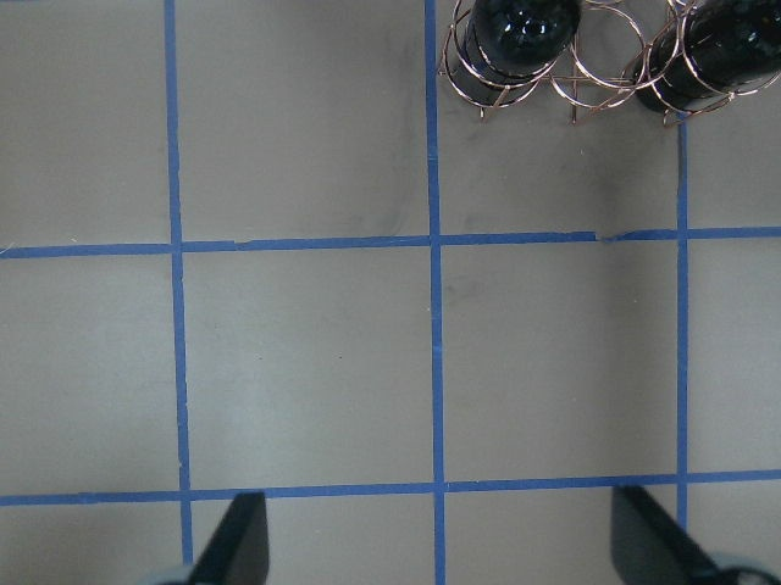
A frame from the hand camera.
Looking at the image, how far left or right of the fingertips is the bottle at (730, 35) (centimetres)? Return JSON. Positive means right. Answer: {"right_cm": 22}
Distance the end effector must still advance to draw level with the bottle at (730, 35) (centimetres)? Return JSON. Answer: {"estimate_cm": 24}
